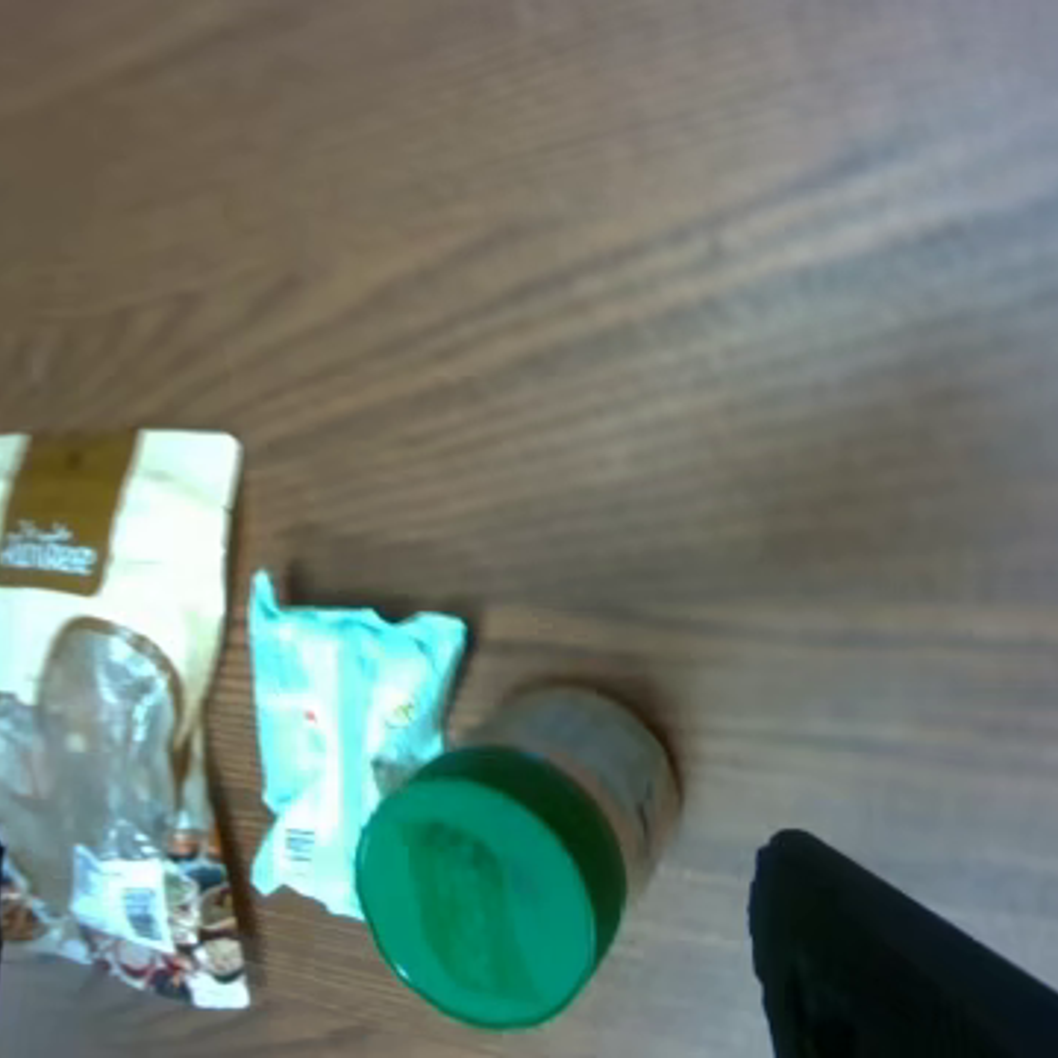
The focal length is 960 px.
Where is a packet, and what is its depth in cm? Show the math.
Pixel: (98, 512)
Opposite edges: (98, 440), (107, 969)
Span in the image = sqrt((107 - 98)**2 + (969 - 440)**2) = 529 px
Actual span ~ 21.7 cm
Distance = focal length * actual span / span in the image = 960 * 21.7 / 529 = 39.4 cm
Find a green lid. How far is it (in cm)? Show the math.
Pixel: (489, 862)
Opposite edges: (387, 800), (596, 967)
Span in the image = sqrt((596 - 387)**2 + (967 - 800)**2) = 268 px
Actual span ~ 6.2 cm
Distance = focal length * actual span / span in the image = 960 * 6.2 / 268 = 22.2 cm
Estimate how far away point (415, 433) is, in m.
0.32
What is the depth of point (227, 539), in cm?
36.3
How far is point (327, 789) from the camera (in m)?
0.33
